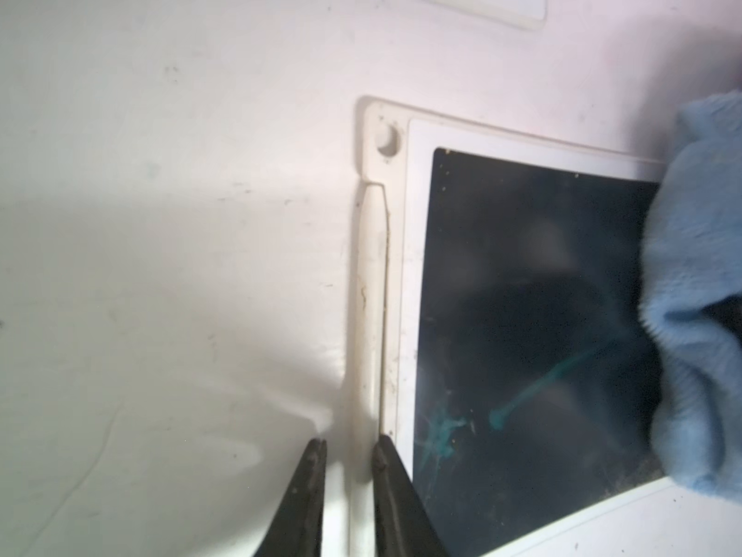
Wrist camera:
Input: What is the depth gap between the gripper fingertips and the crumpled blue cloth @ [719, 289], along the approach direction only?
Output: 37mm.
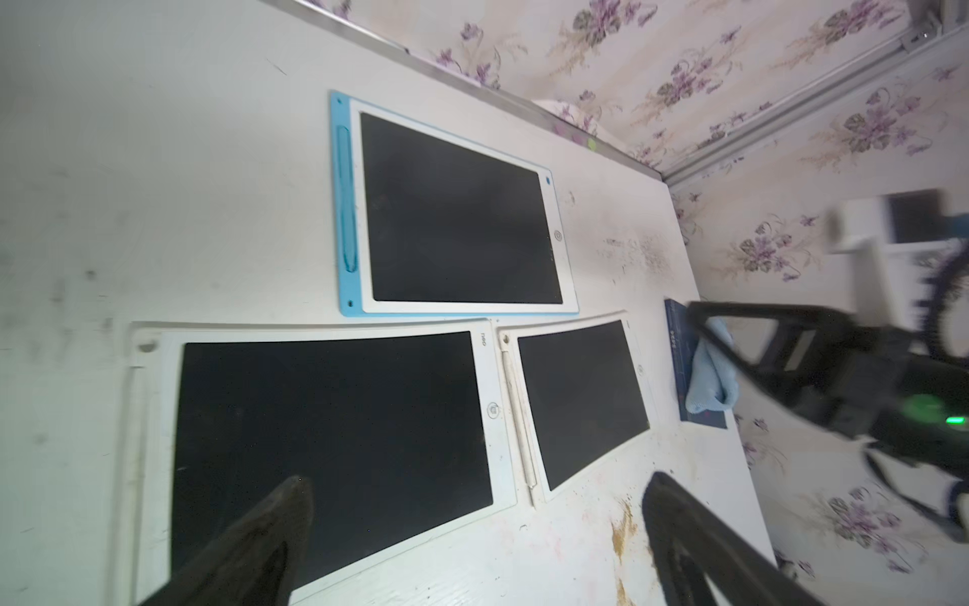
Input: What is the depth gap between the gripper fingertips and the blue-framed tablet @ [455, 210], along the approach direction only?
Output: 285mm.
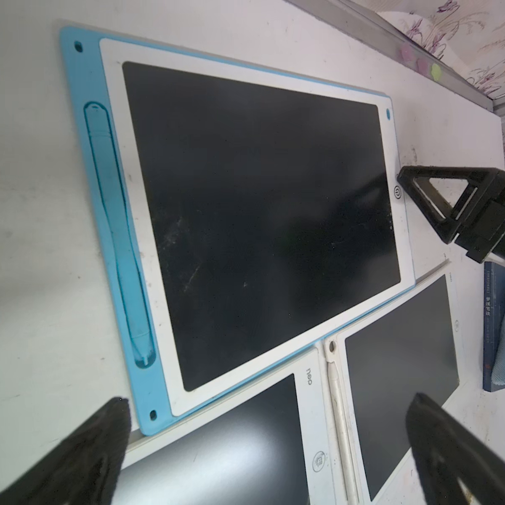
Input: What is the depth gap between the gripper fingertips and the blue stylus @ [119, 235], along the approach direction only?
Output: 68mm.
